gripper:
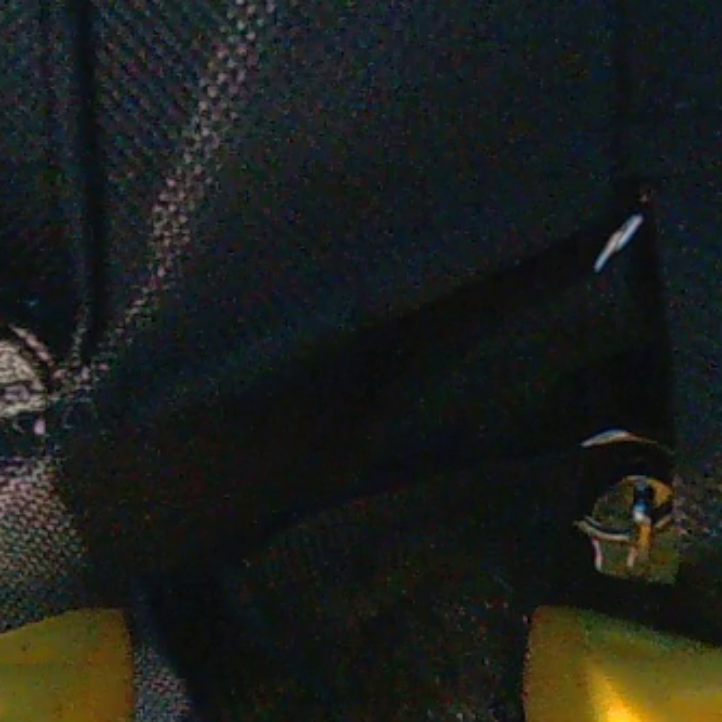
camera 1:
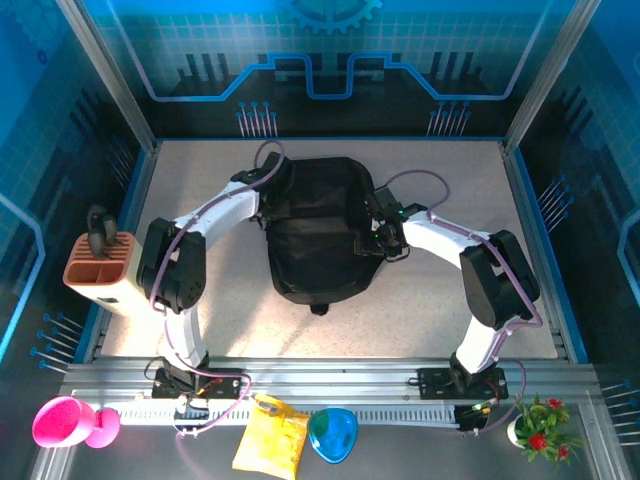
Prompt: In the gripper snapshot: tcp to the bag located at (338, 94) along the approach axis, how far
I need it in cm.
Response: 2.2cm

